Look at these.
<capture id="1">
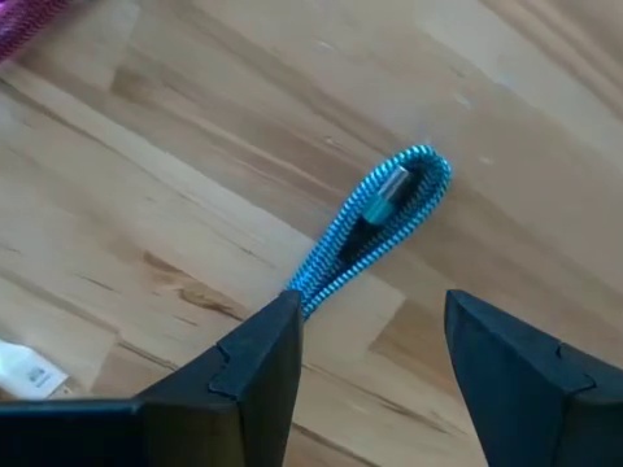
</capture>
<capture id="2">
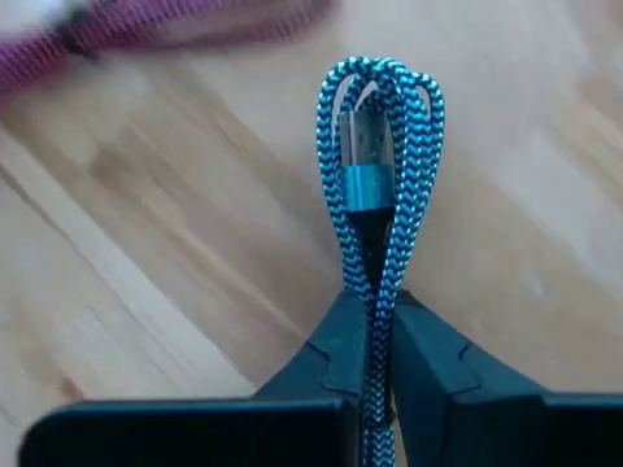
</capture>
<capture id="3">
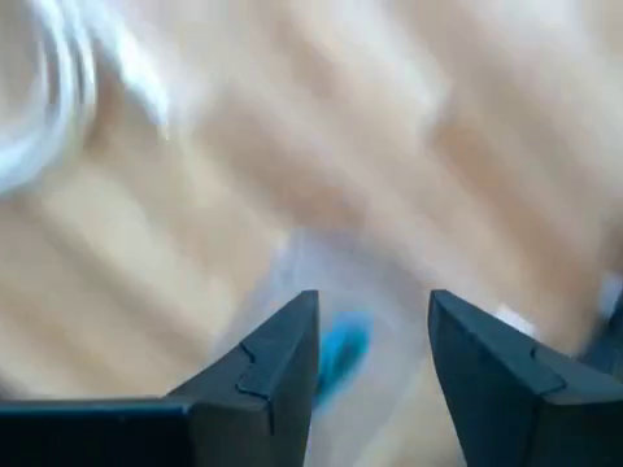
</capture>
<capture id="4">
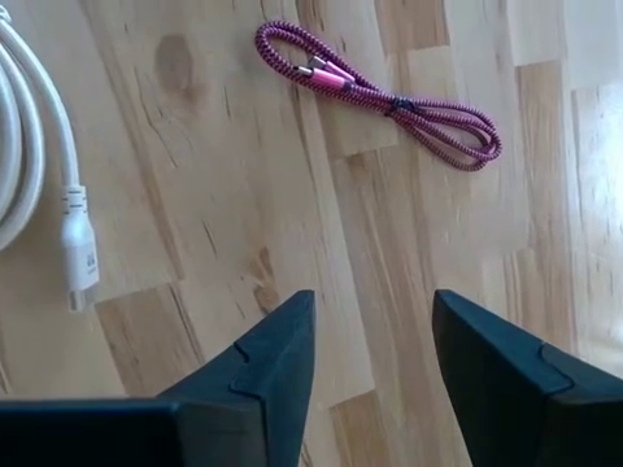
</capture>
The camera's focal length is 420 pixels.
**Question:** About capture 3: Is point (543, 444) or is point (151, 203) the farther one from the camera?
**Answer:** That would be point (151, 203).

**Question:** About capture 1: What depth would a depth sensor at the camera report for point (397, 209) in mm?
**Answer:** Roughly 160mm.

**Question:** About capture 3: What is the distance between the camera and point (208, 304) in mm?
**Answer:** It's 270mm away.

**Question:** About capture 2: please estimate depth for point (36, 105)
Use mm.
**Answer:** Its depth is about 143mm.

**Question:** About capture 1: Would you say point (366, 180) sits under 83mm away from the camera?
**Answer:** no

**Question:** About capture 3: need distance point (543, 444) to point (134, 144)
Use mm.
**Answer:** Approximately 252mm.

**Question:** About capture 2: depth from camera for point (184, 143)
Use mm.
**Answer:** The camera is 130mm from point (184, 143).

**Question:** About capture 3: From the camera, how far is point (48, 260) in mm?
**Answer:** It's roughly 256mm from the lens.

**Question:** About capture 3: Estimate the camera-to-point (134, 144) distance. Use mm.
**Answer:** Estimated at 252mm.

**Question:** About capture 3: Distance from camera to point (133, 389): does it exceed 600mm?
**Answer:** no

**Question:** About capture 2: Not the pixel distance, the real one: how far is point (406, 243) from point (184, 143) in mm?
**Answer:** My estimate is 76mm.

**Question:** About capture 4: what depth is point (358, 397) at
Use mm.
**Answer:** Its depth is about 259mm.

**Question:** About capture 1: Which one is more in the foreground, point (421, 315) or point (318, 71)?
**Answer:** Point (318, 71) sits closer.

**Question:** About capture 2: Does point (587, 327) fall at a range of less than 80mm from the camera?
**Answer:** no

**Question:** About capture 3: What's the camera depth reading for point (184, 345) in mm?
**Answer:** 273mm, roughly.

